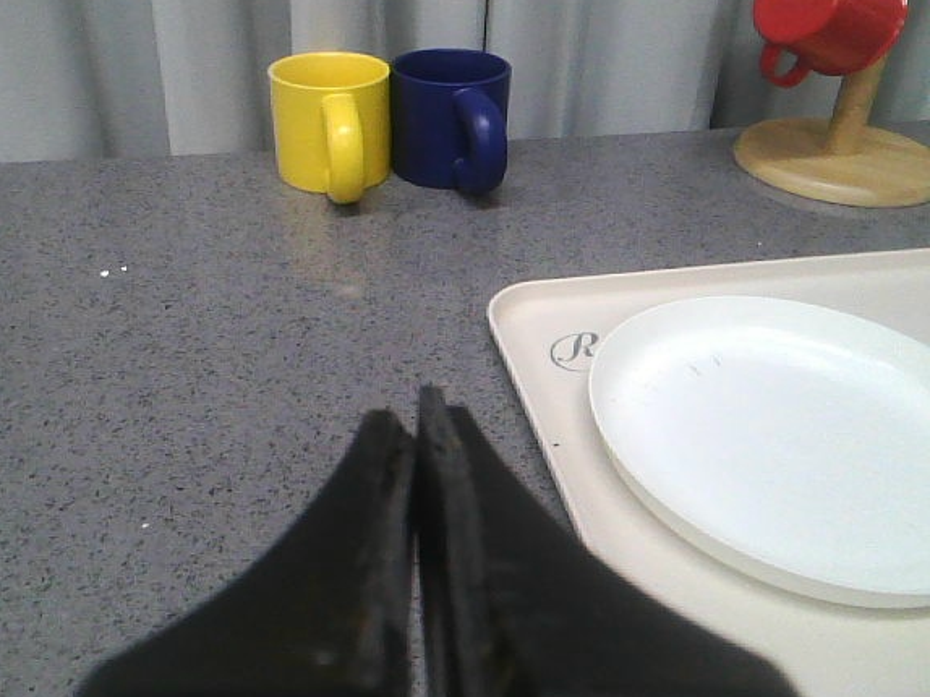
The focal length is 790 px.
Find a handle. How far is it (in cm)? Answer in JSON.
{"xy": [478, 171], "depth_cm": 54.7}
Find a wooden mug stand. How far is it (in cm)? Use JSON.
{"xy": [841, 161], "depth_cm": 60.5}
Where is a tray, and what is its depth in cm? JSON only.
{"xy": [844, 655], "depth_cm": 27.5}
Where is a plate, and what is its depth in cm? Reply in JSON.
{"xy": [762, 420], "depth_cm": 37.2}
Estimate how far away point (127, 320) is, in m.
0.445
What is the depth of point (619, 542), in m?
0.315
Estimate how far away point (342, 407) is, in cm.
38.2
